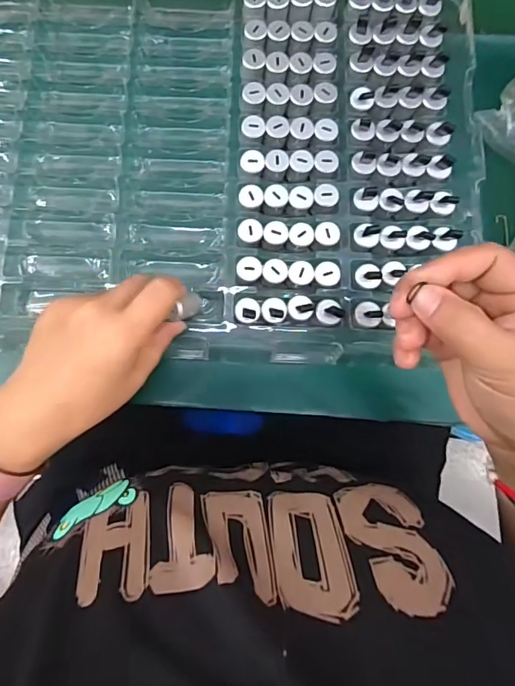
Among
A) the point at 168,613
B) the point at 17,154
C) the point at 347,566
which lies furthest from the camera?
the point at 17,154

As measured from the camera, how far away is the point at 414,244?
1.136 ft

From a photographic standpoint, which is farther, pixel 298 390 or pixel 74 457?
pixel 74 457

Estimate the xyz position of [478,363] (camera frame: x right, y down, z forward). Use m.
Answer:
(0.101, 0.006, 0.221)

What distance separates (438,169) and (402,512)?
0.249 meters

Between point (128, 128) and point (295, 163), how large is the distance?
14.8cm

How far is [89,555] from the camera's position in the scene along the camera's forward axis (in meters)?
0.223

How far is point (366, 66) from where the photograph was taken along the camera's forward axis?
0.342 meters

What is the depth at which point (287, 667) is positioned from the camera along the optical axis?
19.6 centimetres

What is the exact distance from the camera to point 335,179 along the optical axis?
0.351 meters

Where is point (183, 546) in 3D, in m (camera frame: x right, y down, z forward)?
(-0.038, 0.093, 0.230)

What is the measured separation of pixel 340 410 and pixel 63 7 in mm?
432

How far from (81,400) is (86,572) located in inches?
3.27

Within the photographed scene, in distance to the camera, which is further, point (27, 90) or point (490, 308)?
point (27, 90)

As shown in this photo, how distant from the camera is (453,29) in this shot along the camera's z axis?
37.8cm

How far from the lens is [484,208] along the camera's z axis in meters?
0.379

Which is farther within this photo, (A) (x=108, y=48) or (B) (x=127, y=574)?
(A) (x=108, y=48)

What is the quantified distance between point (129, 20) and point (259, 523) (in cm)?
39.7

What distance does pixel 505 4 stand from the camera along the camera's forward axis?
1.696 feet

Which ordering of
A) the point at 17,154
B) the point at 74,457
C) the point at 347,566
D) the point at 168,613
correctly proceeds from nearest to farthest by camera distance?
the point at 168,613, the point at 347,566, the point at 17,154, the point at 74,457

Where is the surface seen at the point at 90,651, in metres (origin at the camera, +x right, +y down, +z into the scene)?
(-0.069, 0.119, 0.195)

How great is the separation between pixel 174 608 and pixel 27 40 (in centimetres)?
43.1

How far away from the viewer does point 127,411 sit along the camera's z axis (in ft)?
1.821
